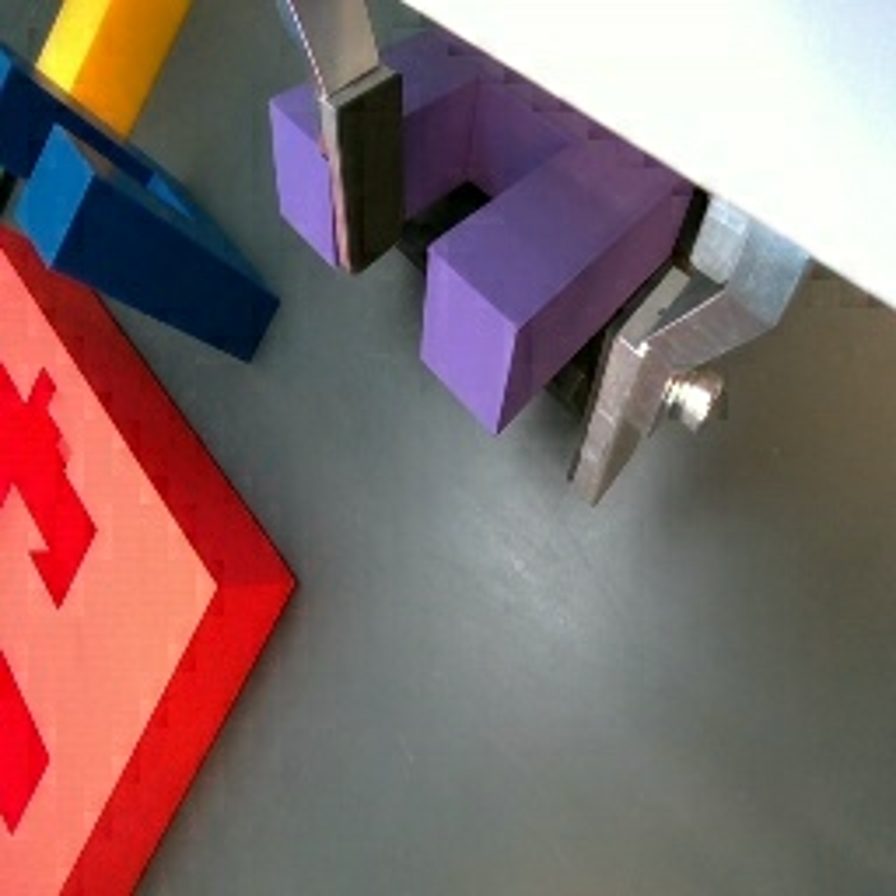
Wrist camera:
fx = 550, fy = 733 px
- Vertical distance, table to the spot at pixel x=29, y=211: 100 millimeters.
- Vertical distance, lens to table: 216 millimeters.
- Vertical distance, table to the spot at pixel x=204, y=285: 43 millimeters.
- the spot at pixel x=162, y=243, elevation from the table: 68 millimeters.
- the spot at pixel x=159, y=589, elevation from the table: 53 millimeters.
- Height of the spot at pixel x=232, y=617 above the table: 35 millimeters.
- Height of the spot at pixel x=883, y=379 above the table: 0 millimeters.
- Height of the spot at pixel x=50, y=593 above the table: 52 millimeters.
